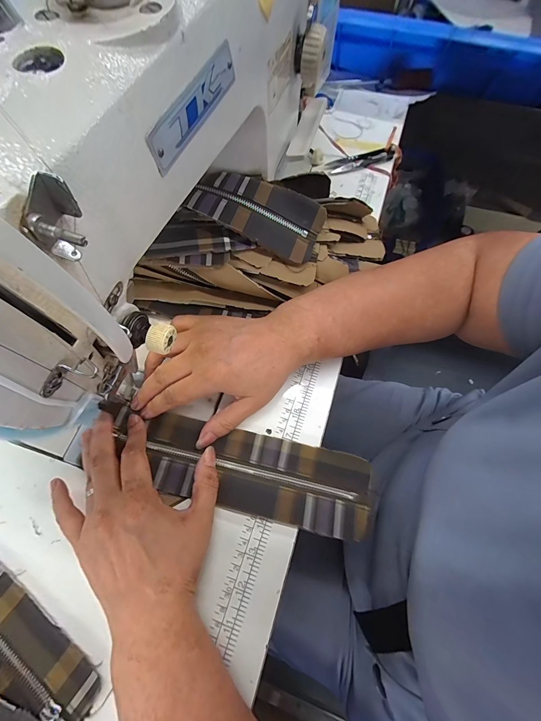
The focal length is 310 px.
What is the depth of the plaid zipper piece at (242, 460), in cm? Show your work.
Opposite edges: (114, 439), (372, 505)
Actual span parallel to the image plane: about 24.7 cm
Apparent span = sqrt((372 - 114)^2 + (505 - 439)^2) = 266 px
Depth = focal length * actual span / apparent span = 310 * 24.7 / 266 = 28.8 cm
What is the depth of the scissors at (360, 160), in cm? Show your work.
Opposite edges: (323, 170), (398, 150)
Actual span parallel to the image plane: about 11.0 cm
Apparent span = sqrt((398 - 323)^2 + (170 - 150)^2) = 78 px
Depth = focal length * actual span / apparent span = 310 * 11.0 / 78 = 43.7 cm
